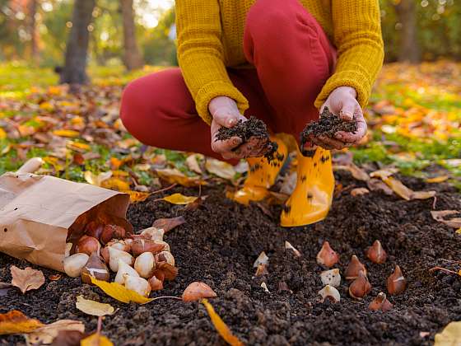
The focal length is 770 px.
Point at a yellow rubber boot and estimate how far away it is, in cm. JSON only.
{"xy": [310, 190], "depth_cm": 162.2}
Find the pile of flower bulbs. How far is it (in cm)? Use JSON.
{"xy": [121, 257], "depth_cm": 132.1}
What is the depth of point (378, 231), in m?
1.55
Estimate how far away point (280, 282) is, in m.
1.37
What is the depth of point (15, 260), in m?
1.37
